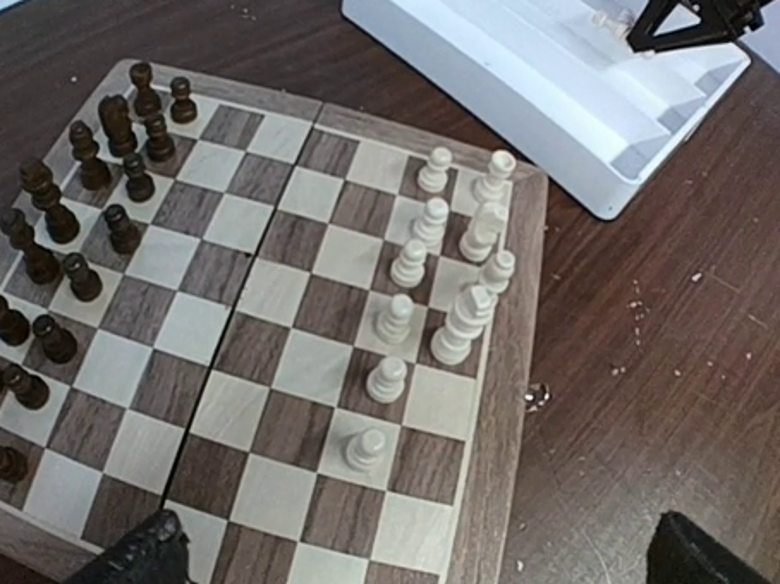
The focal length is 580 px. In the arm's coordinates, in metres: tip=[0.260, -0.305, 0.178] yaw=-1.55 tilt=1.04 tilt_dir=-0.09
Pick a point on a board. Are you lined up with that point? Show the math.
Board: at (210, 399)
Where the gripper would land if it went straight down: (352, 578)
Offset right in the picture: about -0.066 m
Offset up in the picture: about 0.070 m
Picture right, in the arm's axes = (cos(yaw), sin(yaw)) = (cos(-1.55), sin(-1.55)) = (0.021, -1.000)
Picture up, in the arm's axes = (-sin(yaw), cos(yaw)) = (1.000, 0.021)
Move = offset right * picture right + offset up * picture up = -0.066 * (0.021, -1.000) + 0.070 * (1.000, 0.021) = (0.069, 0.067) m
New position = tip + move = (0.260, -0.305) + (0.069, 0.067) = (0.329, -0.238) m
Distance to move = sqrt(0.069^2 + 0.067^2) = 0.096 m
Lined up (within 0.02 m)? 0.096 >= 0.02, so no
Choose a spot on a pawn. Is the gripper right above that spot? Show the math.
Pawn: at (57, 339)
Where the gripper would land if it went straight down: (352, 578)
Offset right in the picture: about -0.137 m
Offset up in the picture: about 0.081 m
Picture right, in the arm's axes = (cos(yaw), sin(yaw)) = (cos(-1.55), sin(-1.55)) = (0.021, -1.000)
Picture up, in the arm's axes = (-sin(yaw), cos(yaw)) = (1.000, 0.021)
Move = offset right * picture right + offset up * picture up = -0.137 * (0.021, -1.000) + 0.081 * (1.000, 0.021) = (0.078, 0.139) m
New position = tip + move = (0.260, -0.305) + (0.078, 0.139) = (0.338, -0.166) m
Distance to move = sqrt(0.078^2 + 0.139^2) = 0.159 m
Lined up (within 0.02 m)? 0.159 >= 0.02, so no
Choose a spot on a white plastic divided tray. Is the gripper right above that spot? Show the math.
White plastic divided tray: at (495, 24)
Where the gripper would land if it went straight down: (352, 578)
Offset right in the picture: about 0.086 m
Offset up in the picture: about 0.388 m
Picture right, in the arm's axes = (cos(yaw), sin(yaw)) = (cos(-1.55), sin(-1.55)) = (0.021, -1.000)
Picture up, in the arm's axes = (-sin(yaw), cos(yaw)) = (1.000, 0.021)
Move = offset right * picture right + offset up * picture up = 0.086 * (0.021, -1.000) + 0.388 * (1.000, 0.021) = (0.390, -0.078) m
New position = tip + move = (0.260, -0.305) + (0.390, -0.078) = (0.650, -0.383) m
Distance to move = sqrt(0.390^2 + (-0.078)^2) = 0.398 m
Lined up (within 0.02 m)? 0.398 >= 0.02, so no
